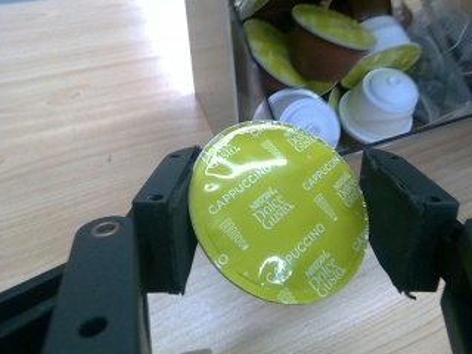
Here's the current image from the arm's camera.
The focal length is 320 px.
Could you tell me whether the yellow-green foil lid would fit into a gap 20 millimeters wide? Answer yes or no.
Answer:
no
